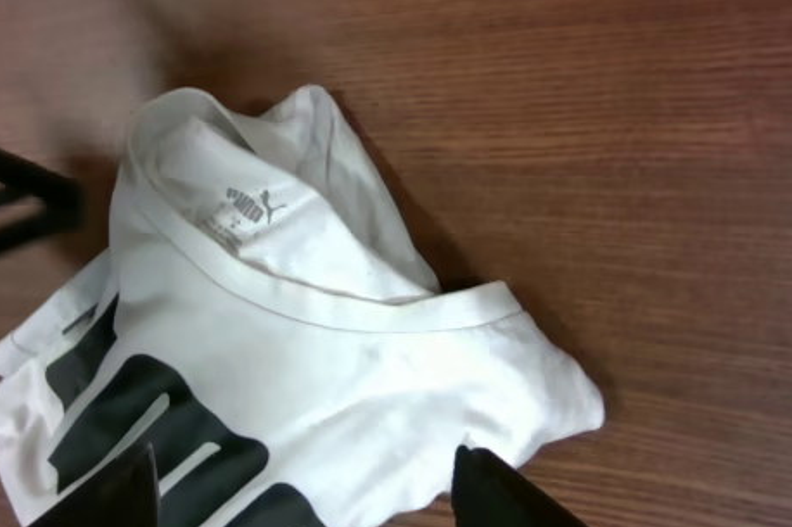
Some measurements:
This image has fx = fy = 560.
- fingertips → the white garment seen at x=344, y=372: 12.3 cm
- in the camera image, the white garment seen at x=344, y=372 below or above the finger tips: above
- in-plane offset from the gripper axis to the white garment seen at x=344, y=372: right by 1.0 cm; down by 5.7 cm
